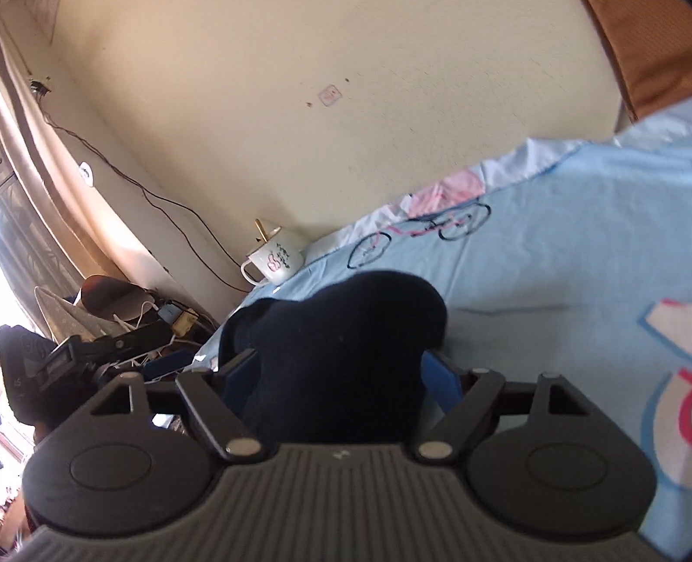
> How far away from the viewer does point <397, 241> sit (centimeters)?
44.2 centimeters
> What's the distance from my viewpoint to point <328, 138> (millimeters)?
492 millimeters
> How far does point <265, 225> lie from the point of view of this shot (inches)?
28.3 inches
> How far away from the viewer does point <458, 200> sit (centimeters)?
41.6 centimeters
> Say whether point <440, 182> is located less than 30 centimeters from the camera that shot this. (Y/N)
N
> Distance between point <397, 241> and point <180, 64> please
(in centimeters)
54.2 centimeters
